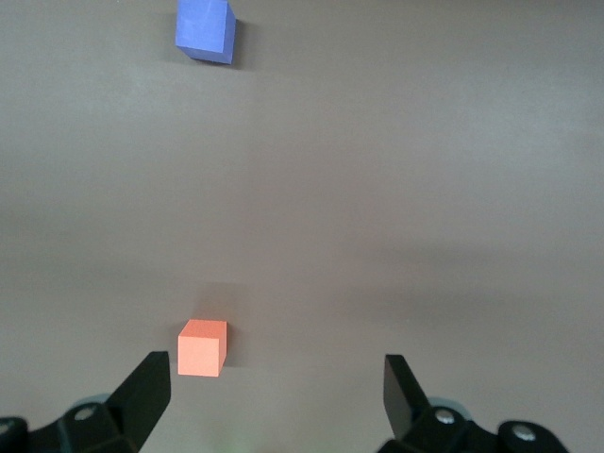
**how far forward must the claw go to be level with the orange block at (203, 347)
No need to be exact.**
Still 14 in.

**left shift needed to align gripper with the orange block at (203, 347)?**
Yes

